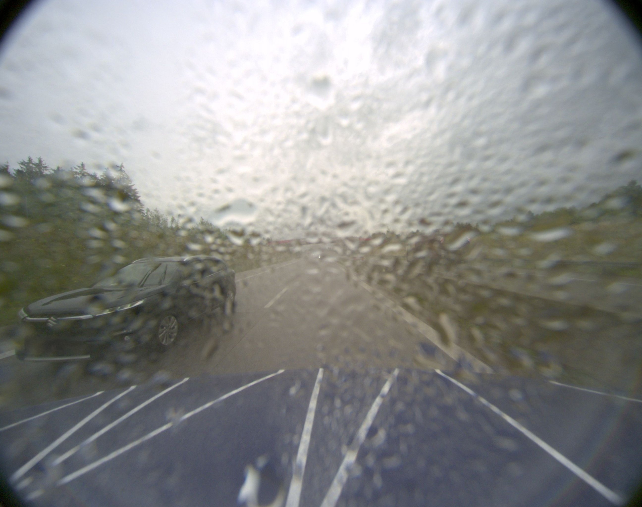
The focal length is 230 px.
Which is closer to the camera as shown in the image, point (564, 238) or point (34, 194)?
point (34, 194)

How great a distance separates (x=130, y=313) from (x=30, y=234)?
669 inches

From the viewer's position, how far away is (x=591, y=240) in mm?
18541

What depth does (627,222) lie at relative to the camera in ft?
58.5

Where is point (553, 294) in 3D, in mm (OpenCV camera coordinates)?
(8536, 1433, 8309)

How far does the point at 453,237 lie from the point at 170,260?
77.5ft

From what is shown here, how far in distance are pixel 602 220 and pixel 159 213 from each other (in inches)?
1915

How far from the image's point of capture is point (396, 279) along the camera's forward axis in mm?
9395

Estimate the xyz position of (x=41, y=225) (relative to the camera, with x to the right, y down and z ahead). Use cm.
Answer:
(-1768, -191, 1420)

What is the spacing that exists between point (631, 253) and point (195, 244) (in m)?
39.2

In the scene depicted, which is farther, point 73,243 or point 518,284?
point 73,243

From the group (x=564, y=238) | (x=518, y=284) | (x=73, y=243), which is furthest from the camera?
(x=564, y=238)

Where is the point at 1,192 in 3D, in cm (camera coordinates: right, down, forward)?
(-2218, -438, 1559)

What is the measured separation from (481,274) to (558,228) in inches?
578

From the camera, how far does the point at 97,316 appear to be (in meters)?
3.19

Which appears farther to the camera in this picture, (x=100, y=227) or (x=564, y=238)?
(x=564, y=238)

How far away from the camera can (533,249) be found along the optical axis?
22.6 metres

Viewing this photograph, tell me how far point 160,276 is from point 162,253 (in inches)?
735

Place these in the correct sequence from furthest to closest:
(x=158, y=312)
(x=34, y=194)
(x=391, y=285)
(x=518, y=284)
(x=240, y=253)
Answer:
(x=240, y=253)
(x=34, y=194)
(x=518, y=284)
(x=391, y=285)
(x=158, y=312)

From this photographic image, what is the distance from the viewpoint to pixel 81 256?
13.6m

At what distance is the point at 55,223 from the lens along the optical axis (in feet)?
48.8

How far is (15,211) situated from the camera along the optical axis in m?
13.2

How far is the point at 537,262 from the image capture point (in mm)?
16720
